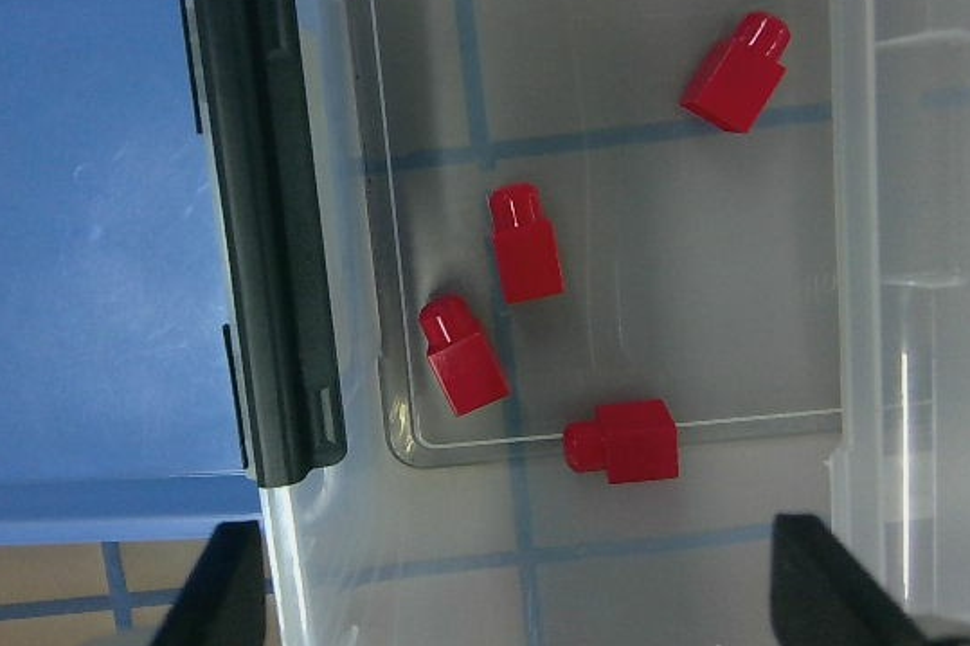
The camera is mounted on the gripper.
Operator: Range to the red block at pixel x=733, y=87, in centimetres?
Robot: It's 40.3cm away.
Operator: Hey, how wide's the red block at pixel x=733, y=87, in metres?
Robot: I'd put it at 0.036m.
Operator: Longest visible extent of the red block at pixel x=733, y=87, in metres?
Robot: Best guess, 0.060m.
